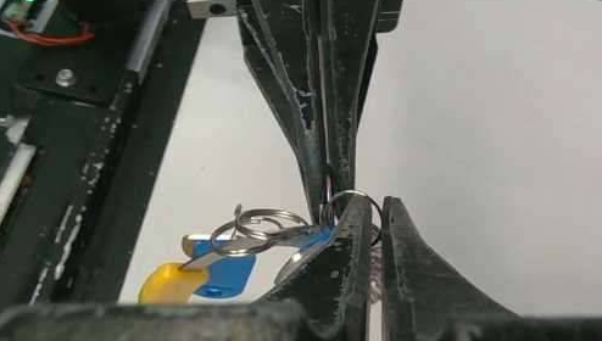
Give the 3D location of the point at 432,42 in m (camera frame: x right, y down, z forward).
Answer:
(0.146, -0.143, 0.563)

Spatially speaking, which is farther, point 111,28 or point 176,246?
point 111,28

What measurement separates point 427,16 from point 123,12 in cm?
31.6

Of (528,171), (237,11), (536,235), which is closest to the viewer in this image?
(237,11)

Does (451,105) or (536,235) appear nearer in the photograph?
(536,235)

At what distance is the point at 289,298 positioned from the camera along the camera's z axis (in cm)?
8.1

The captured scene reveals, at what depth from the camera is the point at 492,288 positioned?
0.438 meters

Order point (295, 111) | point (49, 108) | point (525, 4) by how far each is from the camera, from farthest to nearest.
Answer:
point (525, 4) → point (49, 108) → point (295, 111)

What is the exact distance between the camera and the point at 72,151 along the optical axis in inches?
16.90

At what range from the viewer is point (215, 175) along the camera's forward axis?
44.2 cm

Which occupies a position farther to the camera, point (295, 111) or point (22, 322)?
point (295, 111)

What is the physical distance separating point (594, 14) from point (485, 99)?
263 mm

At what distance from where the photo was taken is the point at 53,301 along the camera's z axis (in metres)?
0.381

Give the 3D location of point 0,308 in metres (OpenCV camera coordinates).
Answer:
(-0.189, 0.088, 0.372)

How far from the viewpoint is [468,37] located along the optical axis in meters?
0.577

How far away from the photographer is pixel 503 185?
1.608 ft

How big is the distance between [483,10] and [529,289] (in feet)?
1.122

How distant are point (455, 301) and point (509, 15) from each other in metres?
0.620

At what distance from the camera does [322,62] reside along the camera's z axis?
152mm

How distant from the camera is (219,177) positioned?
443mm

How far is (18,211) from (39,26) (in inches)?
6.57

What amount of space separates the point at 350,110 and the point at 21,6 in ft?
1.366

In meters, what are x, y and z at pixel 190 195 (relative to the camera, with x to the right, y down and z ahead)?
(-0.084, 0.019, 0.432)
